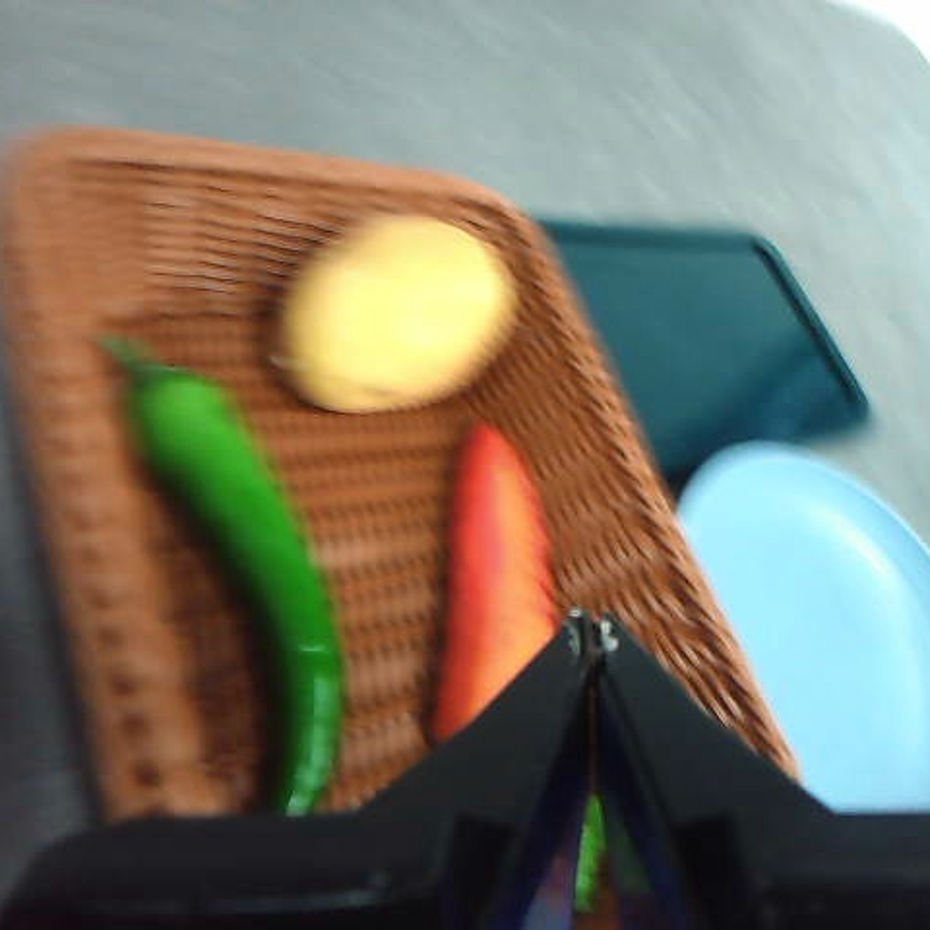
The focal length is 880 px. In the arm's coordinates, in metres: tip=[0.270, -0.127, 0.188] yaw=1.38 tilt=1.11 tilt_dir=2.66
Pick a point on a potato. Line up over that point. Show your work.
Potato: at (403, 309)
Spot straight below the gripper: (285, 899)
Offset right in the picture ≈ -0.015 m (measured parallel to the ground, though from here the point appears right of the landing spot)
Offset up in the picture ≈ 0.169 m
Picture right, in the arm's axes = (cos(yaw), sin(yaw)) = (cos(1.38), sin(1.38)) = (0.190, 0.982)
Picture up, in the arm's axes = (-sin(yaw), cos(yaw)) = (-0.982, 0.190)
Move = offset right · picture right + offset up · picture up = -0.015 · (0.190, 0.982) + 0.169 · (-0.982, 0.190) = (-0.169, 0.017) m
New position = tip + move = (0.270, -0.127) + (-0.169, 0.017) = (0.101, -0.110) m
Length of the move = √((-0.169)² + 0.017²) = 0.170 m
Lined up already (within 0.02 m)? 0.170 ≥ 0.02, so no
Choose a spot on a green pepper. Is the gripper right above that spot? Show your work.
Green pepper: at (196, 444)
Spot straight below the gripper: (285, 899)
Offset right in the picture ≈ -0.062 m
Offset up in the picture ≈ 0.109 m
Picture right, in the arm's axes = (cos(yaw), sin(yaw)) = (cos(1.38), sin(1.38)) = (0.190, 0.982)
Picture up, in the arm's axes = (-sin(yaw), cos(yaw)) = (-0.982, 0.190)
Move = offset right · picture right + offset up · picture up = -0.062 · (0.190, 0.982) + 0.109 · (-0.982, 0.190) = (-0.119, -0.040) m
New position = tip + move = (0.270, -0.127) + (-0.119, -0.040) = (0.151, -0.167) m
Length of the move = √((-0.119)² + (-0.040)²) = 0.126 m
Lined up (within 0.02 m)? 0.126 ≥ 0.02, so no
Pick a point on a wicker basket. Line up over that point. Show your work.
Wicker basket: at (165, 241)
Spot straight below the gripper: (285, 899)
Offset right in the picture ≈ -0.093 m
Offset up in the picture ≈ 0.193 m
Picture right, in the arm's axes = (cos(yaw), sin(yaw)) = (cos(1.38), sin(1.38)) = (0.190, 0.982)
Picture up, in the arm's axes = (-sin(yaw), cos(yaw)) = (-0.982, 0.190)
Move = offset right · picture right + offset up · picture up = -0.093 · (0.190, 0.982) + 0.193 · (-0.982, 0.190) = (-0.207, -0.055) m
New position = tip + move = (0.270, -0.127) + (-0.207, -0.055) = (0.063, -0.182) m
Length of the move = √((-0.207)² + (-0.055)²) = 0.214 m
Lined up already (within 0.02 m)? 0.214 ≥ 0.02, so no
